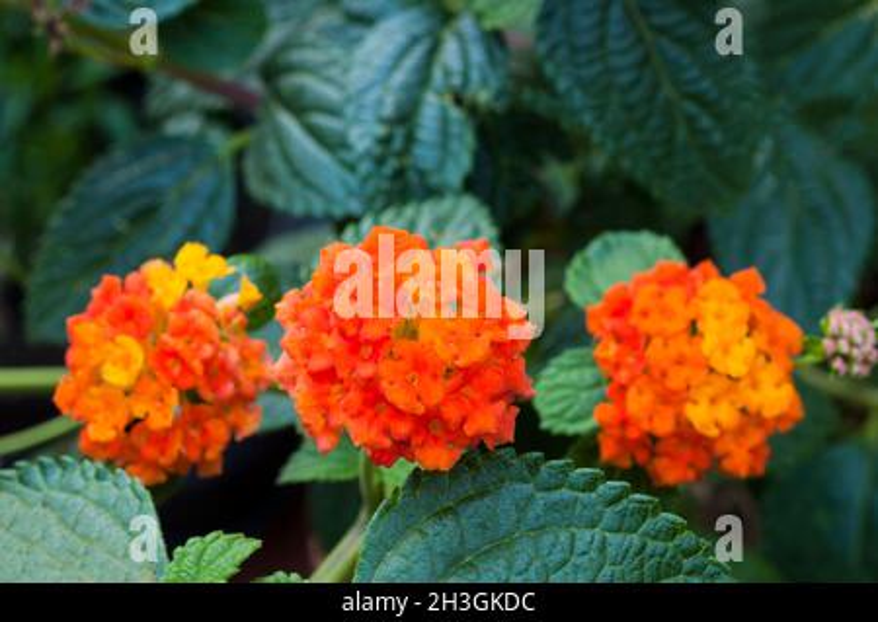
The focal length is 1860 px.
**So how far away from us is the green leaf at (527, 527) in this picture (m)?**
0.248 m

**So how far away from us is the plant stem at (354, 533) in this picture (m)?**
0.283 m

**So how far away from us is the yellow flower at (199, 266) in this picture (m)?**
0.273 m

**How far is the green leaf at (527, 527) from the yellow flower at (199, 266) (m)?**
0.064 m

